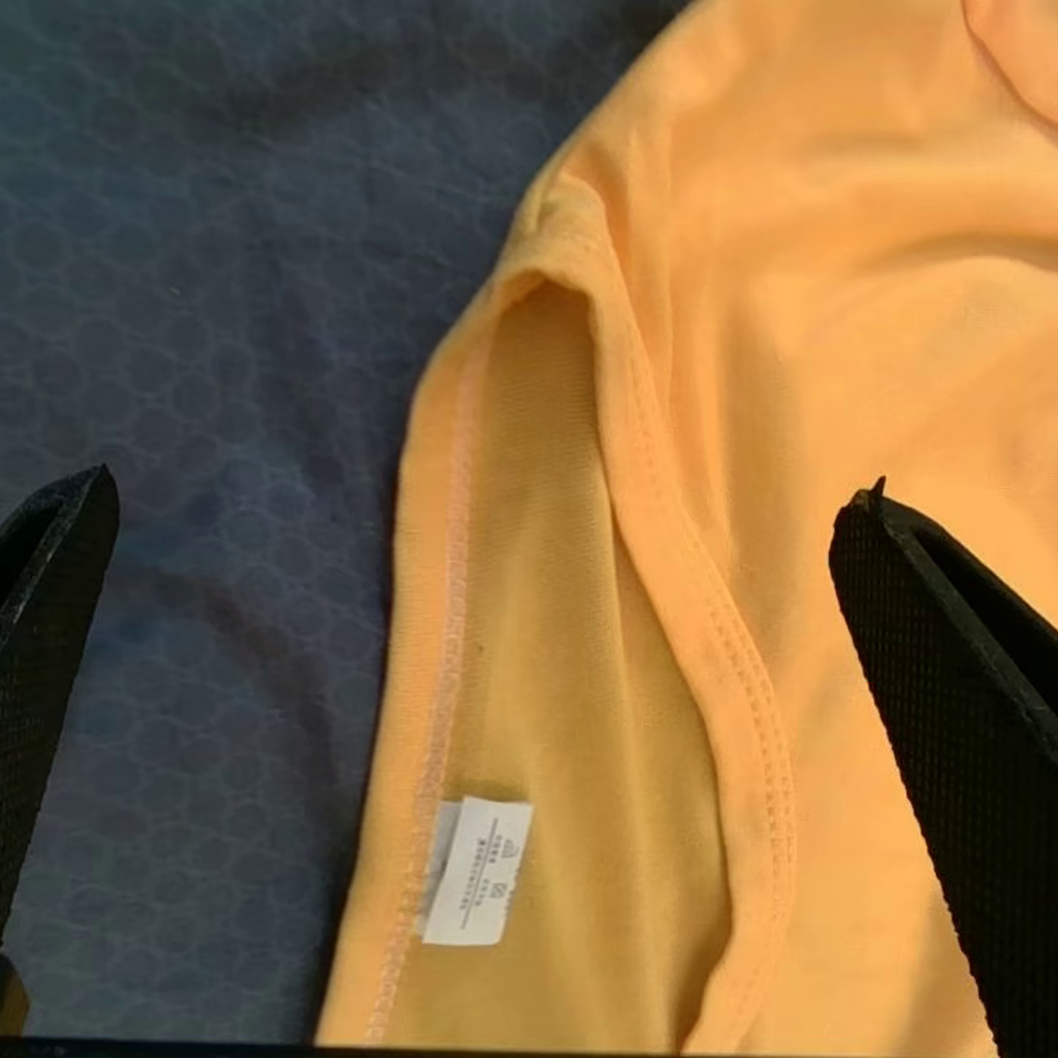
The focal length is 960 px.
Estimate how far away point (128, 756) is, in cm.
15.0
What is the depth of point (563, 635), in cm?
14.3
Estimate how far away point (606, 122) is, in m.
0.144
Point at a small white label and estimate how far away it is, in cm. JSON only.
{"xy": [476, 869], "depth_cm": 14.5}
